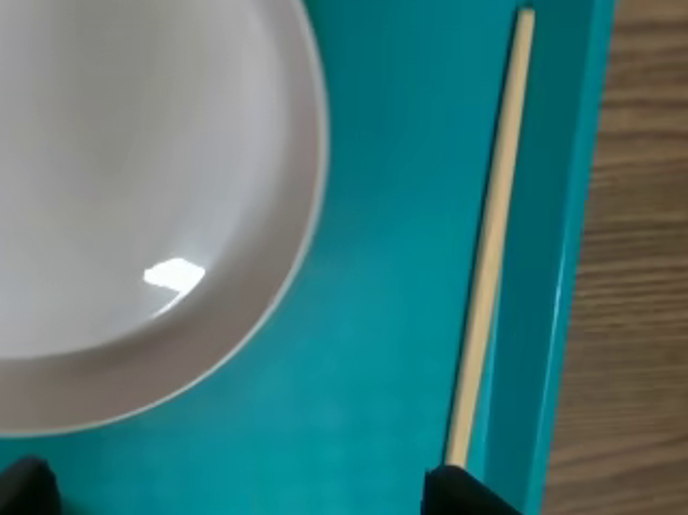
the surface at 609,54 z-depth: 0.20 metres.
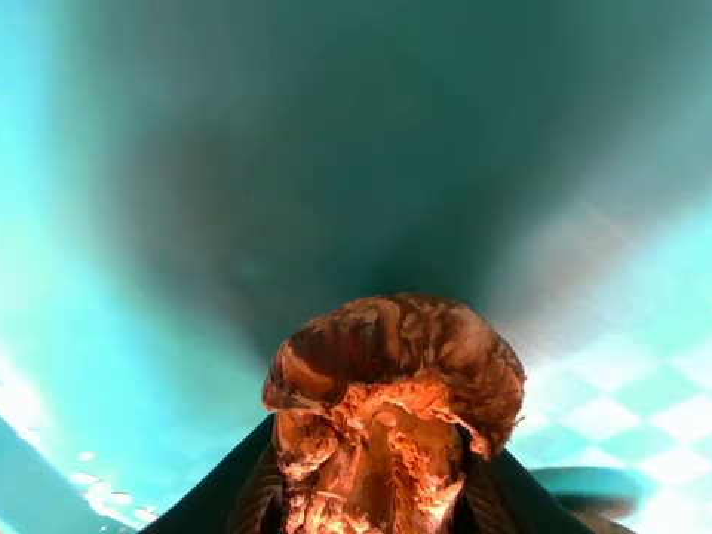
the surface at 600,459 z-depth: 0.11 metres.
